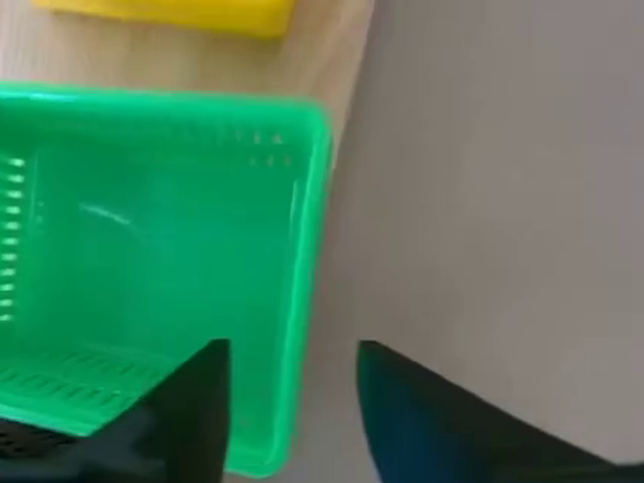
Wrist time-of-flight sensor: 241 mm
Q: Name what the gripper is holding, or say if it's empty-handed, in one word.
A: Nothing
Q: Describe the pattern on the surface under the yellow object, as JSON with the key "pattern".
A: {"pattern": "wood grain"}
Q: What forward distance along the approach axis separates the fingertips from the green basket at (104, 264)? [inches] No need to be exact.
A: 5 in
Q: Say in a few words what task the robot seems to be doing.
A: Possibly reaching for a basket's edge
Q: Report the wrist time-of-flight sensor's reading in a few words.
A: 241 mm
Q: Am I to the right of the green basket at (104, 264), meaning I should slide left?
A: Yep
